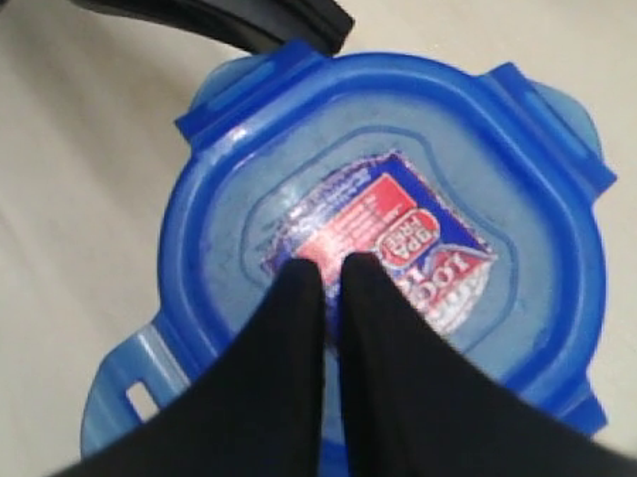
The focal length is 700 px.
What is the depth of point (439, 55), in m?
0.332
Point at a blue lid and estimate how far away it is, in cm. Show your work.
Location: (515, 244)
Edges: (158, 252), (600, 232)
Apparent span = √((600 − 158)² + (252 − 232)²) = 442 px
Physical span ≈ 8.6 cm
Distance from the camera = focal length × physical span ÷ apparent span = 700 × 8.6 ÷ 442 = 13.6 cm
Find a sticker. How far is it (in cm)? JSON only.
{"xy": [416, 244], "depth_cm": 13.4}
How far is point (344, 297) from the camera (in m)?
0.102
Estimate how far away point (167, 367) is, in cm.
13.2
